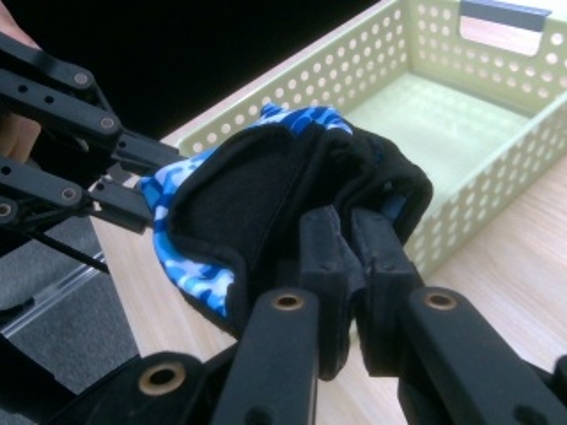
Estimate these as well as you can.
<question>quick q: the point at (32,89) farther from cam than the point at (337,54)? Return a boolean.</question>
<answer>False</answer>
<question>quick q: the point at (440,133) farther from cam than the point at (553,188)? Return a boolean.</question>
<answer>True</answer>
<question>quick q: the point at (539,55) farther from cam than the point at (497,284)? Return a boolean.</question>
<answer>True</answer>
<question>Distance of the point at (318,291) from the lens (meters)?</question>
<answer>0.074 meters</answer>
